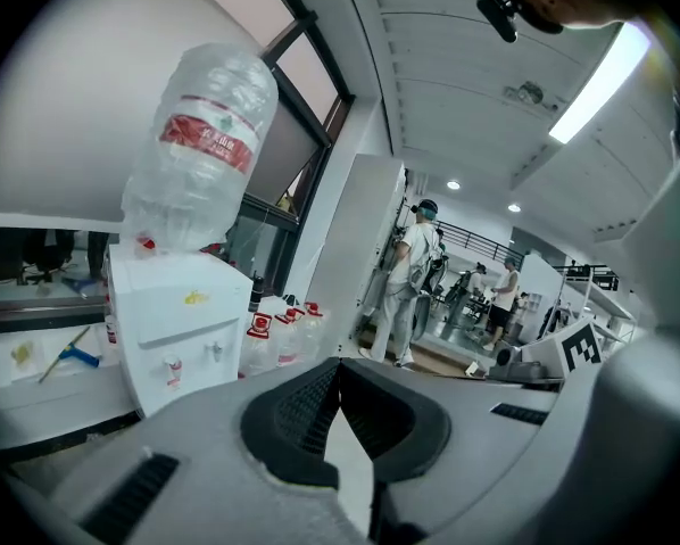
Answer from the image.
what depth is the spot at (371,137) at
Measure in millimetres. 1552 millimetres
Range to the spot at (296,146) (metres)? 1.199 metres
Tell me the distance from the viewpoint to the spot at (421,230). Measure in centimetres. 152.9 centimetres
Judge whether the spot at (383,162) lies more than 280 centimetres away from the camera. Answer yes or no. no
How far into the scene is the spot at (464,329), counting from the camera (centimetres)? 345.2 centimetres
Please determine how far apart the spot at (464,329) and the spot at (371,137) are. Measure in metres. 4.281 metres
